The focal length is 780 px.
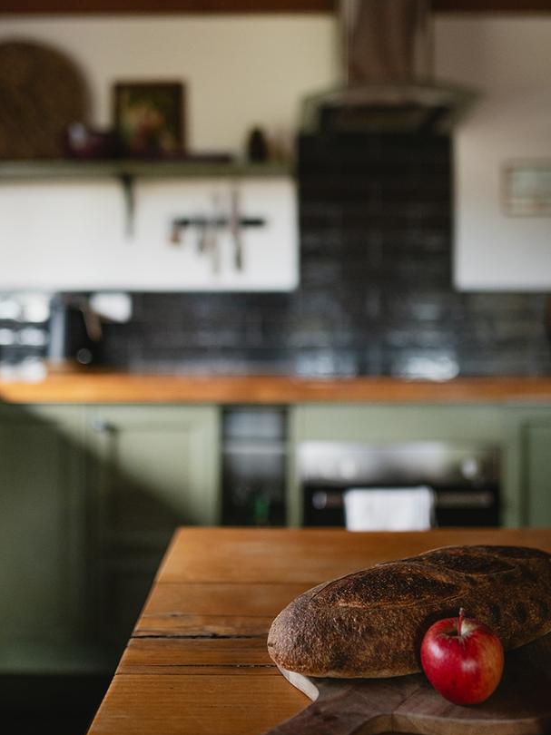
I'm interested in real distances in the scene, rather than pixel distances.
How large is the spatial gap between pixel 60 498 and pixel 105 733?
214 centimetres

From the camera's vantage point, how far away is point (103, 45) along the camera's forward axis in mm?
3376

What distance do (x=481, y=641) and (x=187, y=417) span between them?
6.82ft

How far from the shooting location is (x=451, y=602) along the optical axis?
2.51ft

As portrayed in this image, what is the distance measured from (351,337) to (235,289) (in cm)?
55

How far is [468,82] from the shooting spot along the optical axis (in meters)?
3.41

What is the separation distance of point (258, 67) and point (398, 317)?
1256 millimetres

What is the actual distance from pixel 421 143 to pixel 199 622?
288 centimetres

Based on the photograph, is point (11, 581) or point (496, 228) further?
point (496, 228)

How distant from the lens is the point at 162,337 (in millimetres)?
3424

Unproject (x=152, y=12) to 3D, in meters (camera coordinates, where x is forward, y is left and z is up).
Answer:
(3.37, 0.54, 1.56)

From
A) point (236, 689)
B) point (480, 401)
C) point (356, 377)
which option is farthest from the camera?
point (356, 377)

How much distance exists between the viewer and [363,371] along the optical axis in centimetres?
341

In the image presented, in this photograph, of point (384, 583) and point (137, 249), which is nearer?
point (384, 583)

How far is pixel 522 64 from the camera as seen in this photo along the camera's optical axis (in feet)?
11.2

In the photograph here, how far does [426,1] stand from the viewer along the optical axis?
309 cm

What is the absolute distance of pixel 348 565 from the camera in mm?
1105

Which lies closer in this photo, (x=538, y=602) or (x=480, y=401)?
(x=538, y=602)

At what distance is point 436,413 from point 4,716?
1.71 m

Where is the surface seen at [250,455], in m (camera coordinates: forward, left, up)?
(2.74, 0.09, -0.30)

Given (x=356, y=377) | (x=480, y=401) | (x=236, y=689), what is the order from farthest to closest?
1. (x=356, y=377)
2. (x=480, y=401)
3. (x=236, y=689)

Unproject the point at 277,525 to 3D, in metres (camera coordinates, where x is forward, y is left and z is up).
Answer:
(2.79, -0.01, -0.56)

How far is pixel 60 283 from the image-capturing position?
3.41 m
